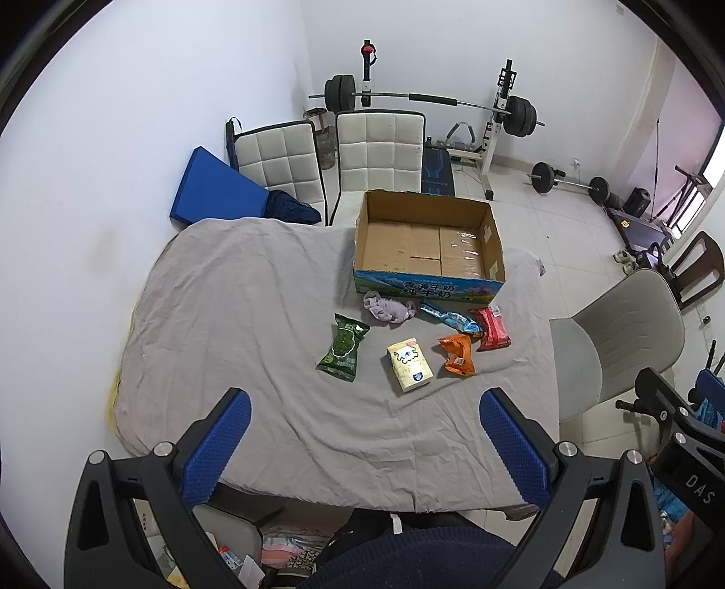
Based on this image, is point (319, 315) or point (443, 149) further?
point (443, 149)

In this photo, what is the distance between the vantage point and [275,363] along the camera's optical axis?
0.549 meters

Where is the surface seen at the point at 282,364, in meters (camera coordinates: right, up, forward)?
(-0.168, -0.117, 0.549)

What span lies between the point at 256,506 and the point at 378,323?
0.999 metres

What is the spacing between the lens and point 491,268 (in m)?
0.610

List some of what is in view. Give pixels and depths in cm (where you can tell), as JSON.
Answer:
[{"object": "barbell rack", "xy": [431, 99], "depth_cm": 140.8}, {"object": "yellow tissue pack", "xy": [409, 366], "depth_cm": 51.3}, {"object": "grey cloth", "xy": [253, 326], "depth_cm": 59.1}, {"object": "orange packet", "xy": [457, 354], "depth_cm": 53.2}, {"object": "pale purple cloth", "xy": [389, 308], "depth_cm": 57.5}, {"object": "grey chair", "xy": [620, 335]}]

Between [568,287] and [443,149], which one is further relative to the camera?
[443,149]

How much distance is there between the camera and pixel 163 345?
0.557 meters

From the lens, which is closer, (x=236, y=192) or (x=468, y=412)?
(x=468, y=412)

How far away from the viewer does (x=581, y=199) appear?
1905 mm

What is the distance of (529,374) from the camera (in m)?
0.524

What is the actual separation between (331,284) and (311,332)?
125mm

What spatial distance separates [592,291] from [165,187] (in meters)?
2.338

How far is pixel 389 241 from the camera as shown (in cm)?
69.8

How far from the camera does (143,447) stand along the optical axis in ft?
1.428

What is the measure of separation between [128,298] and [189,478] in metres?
0.791

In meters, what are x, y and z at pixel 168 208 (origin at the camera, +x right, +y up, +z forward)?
(-0.625, 0.317, 0.685)

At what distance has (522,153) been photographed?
189.6 centimetres
